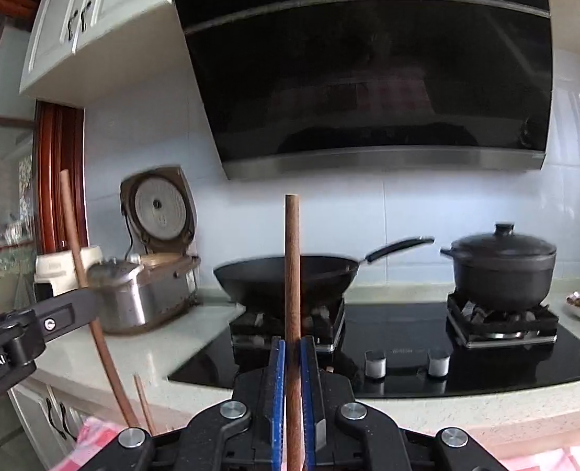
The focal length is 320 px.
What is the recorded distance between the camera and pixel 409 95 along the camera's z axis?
691mm

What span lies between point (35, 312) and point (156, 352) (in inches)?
23.47

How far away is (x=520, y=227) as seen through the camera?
0.806m

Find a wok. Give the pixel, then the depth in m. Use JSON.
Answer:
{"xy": [328, 277], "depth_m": 0.579}

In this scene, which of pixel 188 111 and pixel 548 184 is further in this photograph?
pixel 188 111

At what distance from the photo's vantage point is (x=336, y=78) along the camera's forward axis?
703 mm

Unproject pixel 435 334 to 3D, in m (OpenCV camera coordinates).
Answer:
(0.307, 0.202, 0.607)

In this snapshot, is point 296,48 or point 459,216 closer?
point 296,48

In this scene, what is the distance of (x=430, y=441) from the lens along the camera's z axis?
0.206 ft

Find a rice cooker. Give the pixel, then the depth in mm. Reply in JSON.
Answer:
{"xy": [143, 288], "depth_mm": 740}

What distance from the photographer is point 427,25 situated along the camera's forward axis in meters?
0.575

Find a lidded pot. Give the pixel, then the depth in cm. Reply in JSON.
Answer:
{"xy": [504, 262], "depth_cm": 48.3}

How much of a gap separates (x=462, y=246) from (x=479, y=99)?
389 millimetres

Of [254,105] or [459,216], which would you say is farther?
[459,216]

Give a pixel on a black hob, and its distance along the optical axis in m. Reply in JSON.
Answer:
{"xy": [394, 356], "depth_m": 0.536}

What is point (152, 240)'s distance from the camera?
40.10 inches

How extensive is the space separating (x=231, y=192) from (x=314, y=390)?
974 mm

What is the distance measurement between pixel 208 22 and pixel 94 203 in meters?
0.909

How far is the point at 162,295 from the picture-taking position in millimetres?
794

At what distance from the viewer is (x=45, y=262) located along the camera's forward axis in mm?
789

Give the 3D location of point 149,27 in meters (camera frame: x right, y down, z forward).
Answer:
(-0.389, -0.598, 0.712)

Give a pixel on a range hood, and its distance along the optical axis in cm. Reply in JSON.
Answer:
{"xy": [368, 78], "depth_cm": 68.8}
